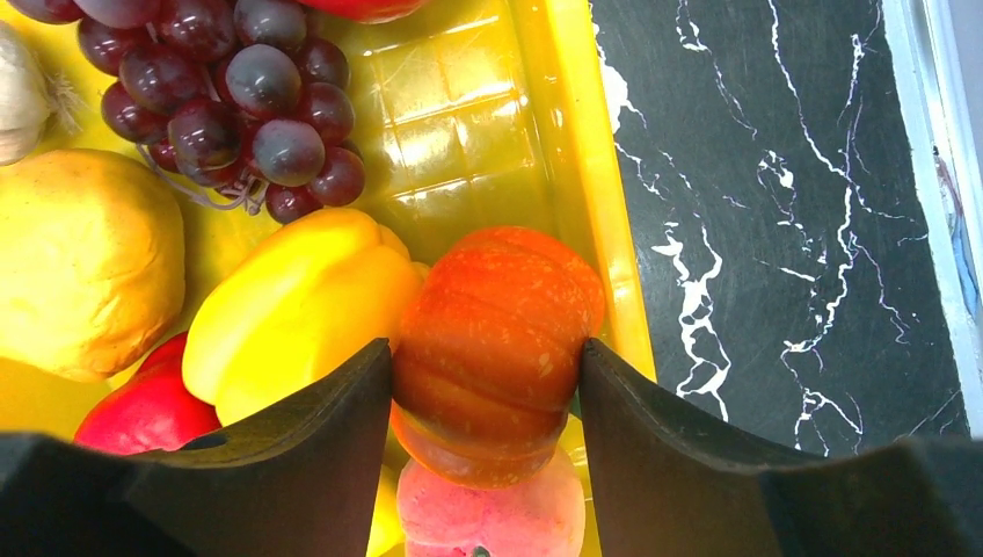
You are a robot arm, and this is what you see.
- the orange food @ (x=503, y=318) tip-to-tip length: 76mm
- the garlic bulb @ (x=35, y=95) → the orange food @ (x=503, y=318) length: 189mm
- the garlic bulb camera range: 178mm
- true width of the orange food @ (x=503, y=318): 49mm
- the orange food @ (x=503, y=318) z distance from camera: 129mm
